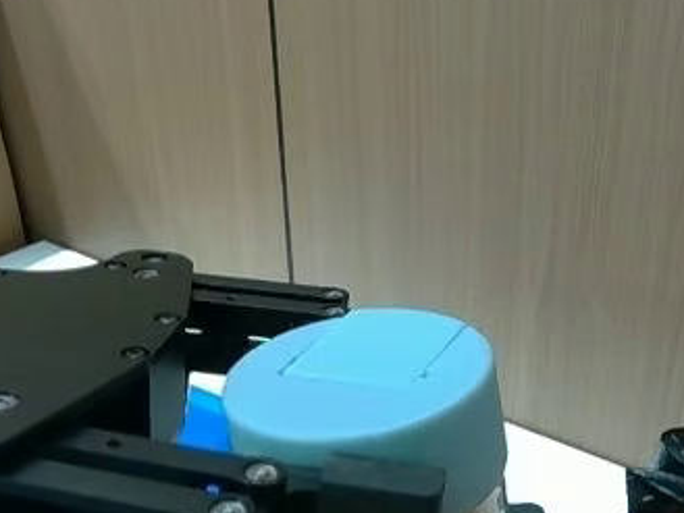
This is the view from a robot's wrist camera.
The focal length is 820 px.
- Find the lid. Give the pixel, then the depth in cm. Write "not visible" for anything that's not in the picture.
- <366, 393>, 13.0cm
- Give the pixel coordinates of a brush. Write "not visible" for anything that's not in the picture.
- not visible
